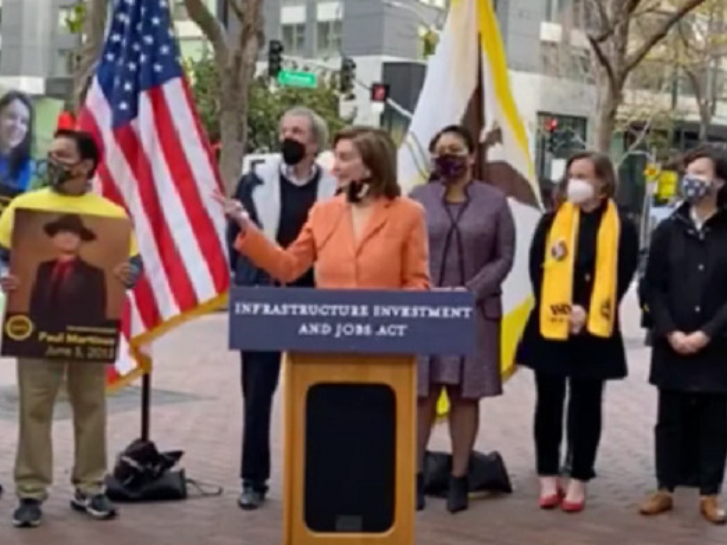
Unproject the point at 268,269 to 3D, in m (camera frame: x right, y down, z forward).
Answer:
(-0.41, -0.02, 6.63)

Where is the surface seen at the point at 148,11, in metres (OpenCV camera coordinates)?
(-1.22, -1.47, 8.64)

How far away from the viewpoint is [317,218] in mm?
6872

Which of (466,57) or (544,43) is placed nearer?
(466,57)

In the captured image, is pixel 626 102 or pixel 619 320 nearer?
pixel 619 320

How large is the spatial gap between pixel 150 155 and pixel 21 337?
1.52 m

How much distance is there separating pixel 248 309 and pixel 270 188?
2441 millimetres

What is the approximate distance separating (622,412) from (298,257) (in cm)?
641

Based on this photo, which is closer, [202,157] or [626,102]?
[202,157]

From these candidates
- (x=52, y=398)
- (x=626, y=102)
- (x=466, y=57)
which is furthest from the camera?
(x=626, y=102)

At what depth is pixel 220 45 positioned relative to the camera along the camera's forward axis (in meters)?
20.9

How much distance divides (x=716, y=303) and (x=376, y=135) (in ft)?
7.48

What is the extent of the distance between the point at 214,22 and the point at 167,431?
32.1ft

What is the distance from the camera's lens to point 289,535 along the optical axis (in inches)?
236

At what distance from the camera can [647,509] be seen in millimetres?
8240

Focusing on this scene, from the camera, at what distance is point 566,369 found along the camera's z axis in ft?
26.5

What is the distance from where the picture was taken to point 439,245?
7994mm

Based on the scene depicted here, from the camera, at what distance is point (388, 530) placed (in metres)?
6.00

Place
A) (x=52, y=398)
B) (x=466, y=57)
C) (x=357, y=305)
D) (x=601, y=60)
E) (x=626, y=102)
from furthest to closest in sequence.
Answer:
(x=626, y=102) → (x=601, y=60) → (x=466, y=57) → (x=52, y=398) → (x=357, y=305)

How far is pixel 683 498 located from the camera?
28.7ft

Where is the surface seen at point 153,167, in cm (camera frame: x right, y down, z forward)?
(-117, -59, 853)

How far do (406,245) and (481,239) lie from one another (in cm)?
122

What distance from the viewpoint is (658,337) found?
8091 mm
